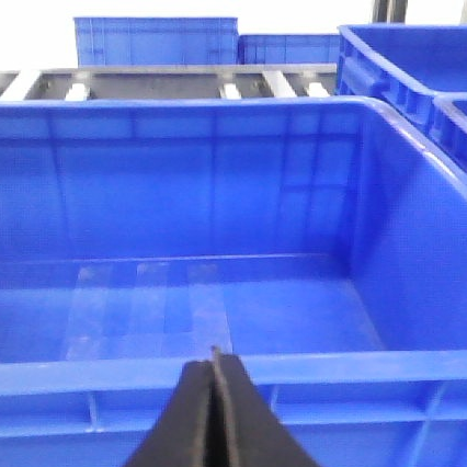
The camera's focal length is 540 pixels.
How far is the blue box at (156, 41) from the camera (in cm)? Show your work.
True size ≈ 31.9 cm
Edges: (77, 41), (237, 41)
Size in pixels = 237 - 77 = 160 px
Distance = focal length · true size / size in pixels = 540 · 31.9 / 160 = 107.7 cm
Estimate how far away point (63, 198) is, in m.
0.456
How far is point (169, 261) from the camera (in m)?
0.492
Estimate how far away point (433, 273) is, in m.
0.334
